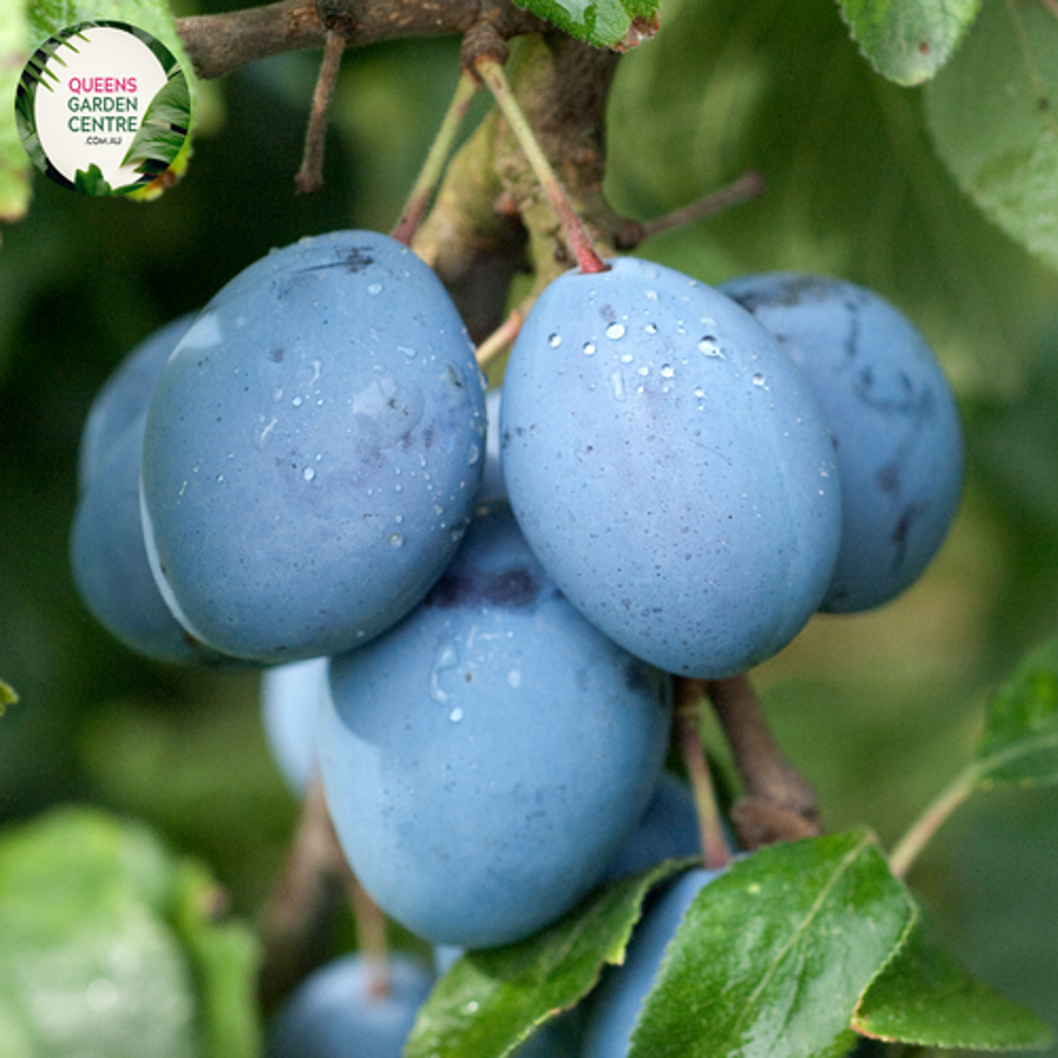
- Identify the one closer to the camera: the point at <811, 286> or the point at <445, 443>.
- The point at <445, 443> is nearer.
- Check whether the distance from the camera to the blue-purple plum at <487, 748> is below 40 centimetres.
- Yes
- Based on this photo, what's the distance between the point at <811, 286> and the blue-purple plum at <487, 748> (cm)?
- That's roughly 7.0 centimetres.
